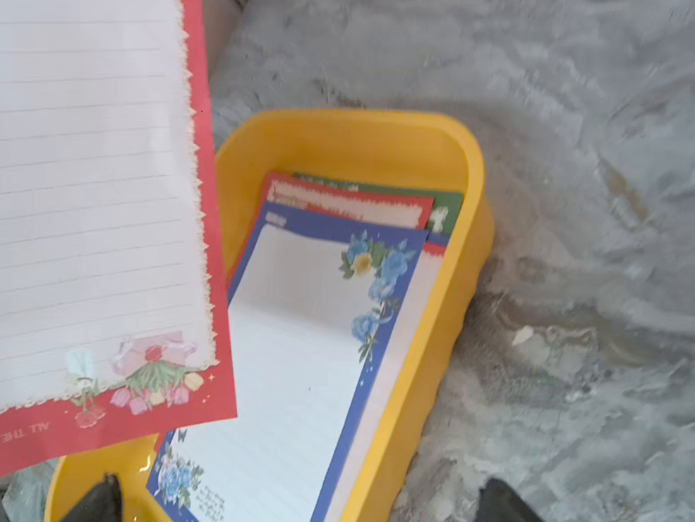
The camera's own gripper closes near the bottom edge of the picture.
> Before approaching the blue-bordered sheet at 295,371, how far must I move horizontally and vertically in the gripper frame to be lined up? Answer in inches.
left: 0.3 inches, then down: 6.1 inches
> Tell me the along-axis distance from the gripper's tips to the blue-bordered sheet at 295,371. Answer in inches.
8.5 inches
